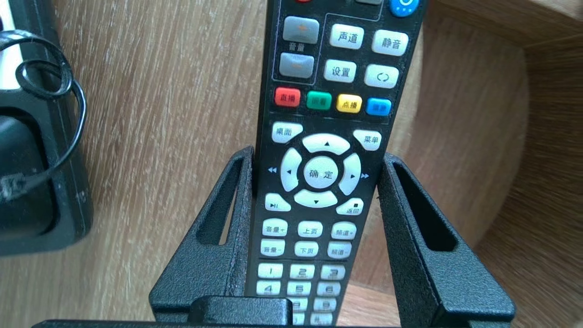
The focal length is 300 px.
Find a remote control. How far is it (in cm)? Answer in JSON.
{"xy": [340, 41], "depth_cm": 9.9}
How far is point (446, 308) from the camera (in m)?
0.067
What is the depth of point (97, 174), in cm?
16.0
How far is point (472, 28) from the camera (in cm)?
24.7
